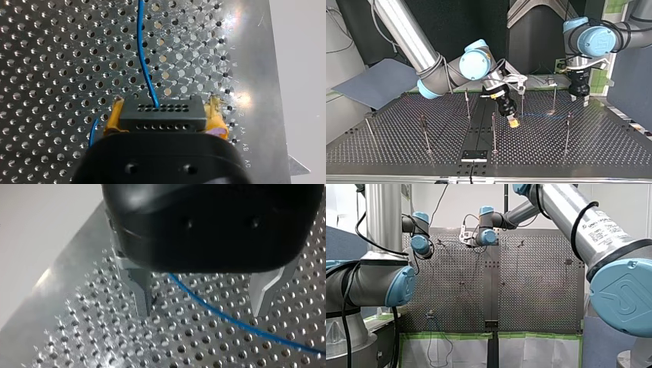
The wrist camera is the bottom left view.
the spot at (x=98, y=184) distance from lens (cm):
46.6
measured depth of the spot at (x=69, y=215) (cm):
43.0
real distance the spot at (x=98, y=184) to the spot at (x=223, y=319) (cm):
28.7
the spot at (x=45, y=220) vs the spot at (x=83, y=333) farther:
spot at (x=45, y=220)
depth difference (the spot at (x=85, y=211) farther than the spot at (x=245, y=316)) (cm):
11.2
